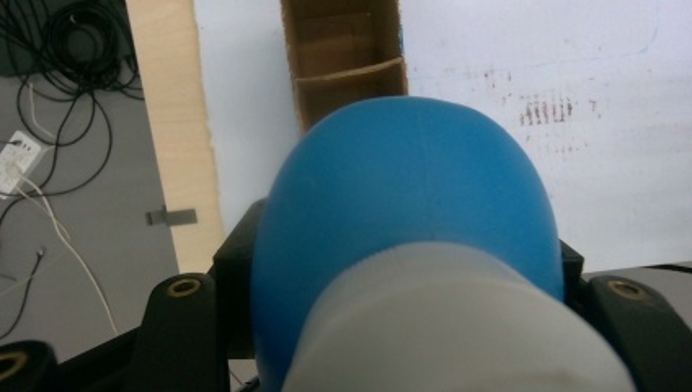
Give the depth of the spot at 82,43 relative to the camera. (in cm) 114.3 cm
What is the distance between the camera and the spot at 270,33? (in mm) 474 mm
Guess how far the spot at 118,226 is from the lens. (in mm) 1255 mm
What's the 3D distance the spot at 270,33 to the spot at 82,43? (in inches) 41.3 in
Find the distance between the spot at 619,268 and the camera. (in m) 0.524 m
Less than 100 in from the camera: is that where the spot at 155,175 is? yes
